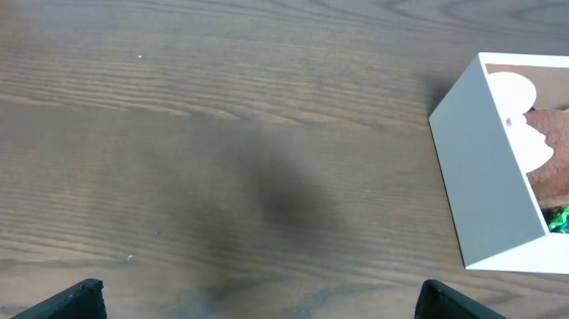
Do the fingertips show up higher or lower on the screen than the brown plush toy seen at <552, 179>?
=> Lower
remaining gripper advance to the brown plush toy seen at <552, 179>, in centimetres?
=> 19.0 centimetres
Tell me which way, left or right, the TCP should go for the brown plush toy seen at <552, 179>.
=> Right
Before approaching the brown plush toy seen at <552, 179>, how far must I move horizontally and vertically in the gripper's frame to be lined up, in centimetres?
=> 26.4 centimetres to the right, then 5.3 centimetres down
